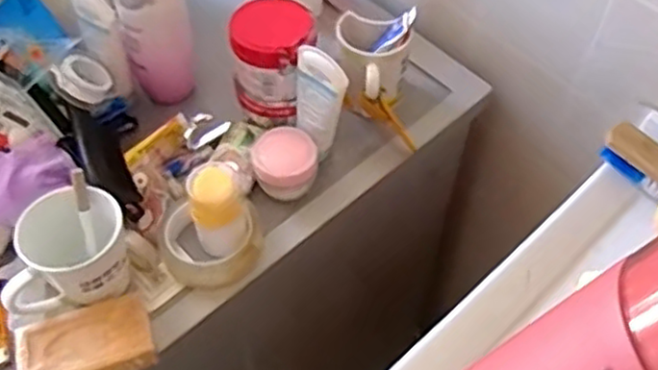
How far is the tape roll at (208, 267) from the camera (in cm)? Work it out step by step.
Edge pixels: (161, 245), (262, 245)
Real size ≈ 9.6 cm
Apparent size = 262 − 161 = 101 px
Focal length ≈ 690 px
Distance = focal length × real size ÷ apparent size = 690 × 9.6 ÷ 101 = 65.6 cm
